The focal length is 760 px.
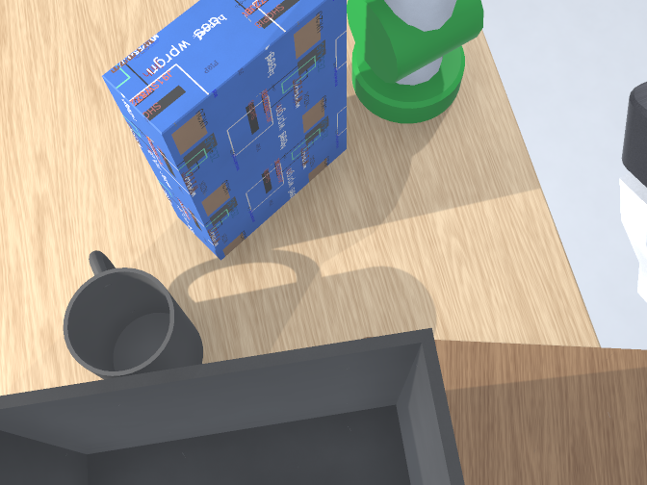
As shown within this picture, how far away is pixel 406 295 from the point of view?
637mm

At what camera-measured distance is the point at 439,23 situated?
59.0 centimetres

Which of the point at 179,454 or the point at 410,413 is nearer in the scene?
the point at 410,413

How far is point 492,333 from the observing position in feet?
2.047

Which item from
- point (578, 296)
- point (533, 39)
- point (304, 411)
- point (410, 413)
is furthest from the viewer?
point (533, 39)

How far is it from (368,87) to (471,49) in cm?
12.3

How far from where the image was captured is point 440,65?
2.216 feet

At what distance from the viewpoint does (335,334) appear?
2.059 ft

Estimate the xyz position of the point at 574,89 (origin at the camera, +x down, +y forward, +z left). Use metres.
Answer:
(-0.329, 1.616, -0.538)

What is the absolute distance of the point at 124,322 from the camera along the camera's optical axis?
62.2cm

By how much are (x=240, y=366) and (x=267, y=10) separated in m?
0.223

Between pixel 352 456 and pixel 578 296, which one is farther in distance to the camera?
pixel 578 296

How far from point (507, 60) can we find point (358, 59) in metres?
1.061

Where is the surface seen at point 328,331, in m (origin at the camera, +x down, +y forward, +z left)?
(0.074, 0.628, -0.004)

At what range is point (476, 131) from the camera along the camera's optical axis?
69.1cm

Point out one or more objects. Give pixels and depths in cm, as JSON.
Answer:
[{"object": "box", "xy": [238, 108], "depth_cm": 48.8}, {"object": "mug", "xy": [128, 323], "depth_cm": 62.9}]

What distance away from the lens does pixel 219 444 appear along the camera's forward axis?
59.4 centimetres

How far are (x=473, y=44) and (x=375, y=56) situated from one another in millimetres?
140
